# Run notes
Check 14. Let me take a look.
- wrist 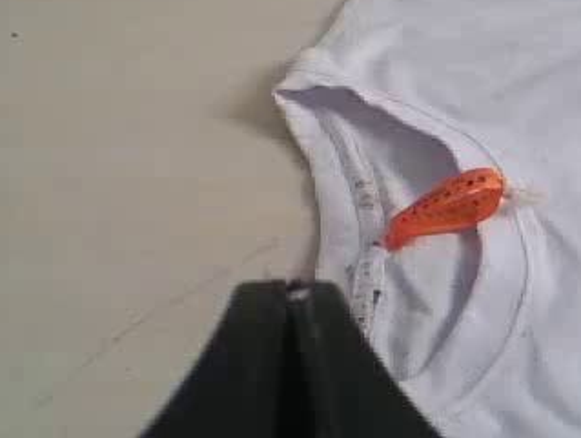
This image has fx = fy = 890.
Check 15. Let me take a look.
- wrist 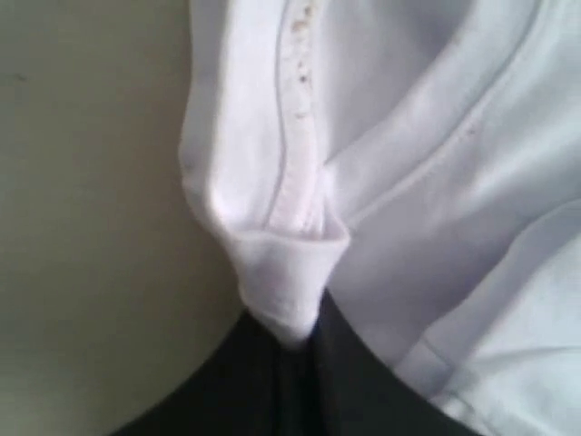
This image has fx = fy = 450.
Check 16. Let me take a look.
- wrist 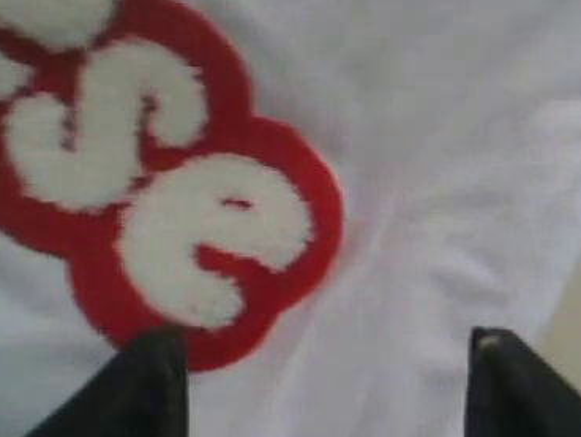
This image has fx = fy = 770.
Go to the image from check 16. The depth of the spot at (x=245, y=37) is 19 cm.
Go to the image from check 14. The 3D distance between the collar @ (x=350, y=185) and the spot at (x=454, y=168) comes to 5 cm.
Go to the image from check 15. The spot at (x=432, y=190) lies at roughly 13 cm from the camera.
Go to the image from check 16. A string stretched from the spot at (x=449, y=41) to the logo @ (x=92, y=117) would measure 10 cm.
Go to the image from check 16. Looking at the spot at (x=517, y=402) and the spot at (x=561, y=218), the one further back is the spot at (x=561, y=218).
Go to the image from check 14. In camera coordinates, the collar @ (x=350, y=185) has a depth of 39 cm.
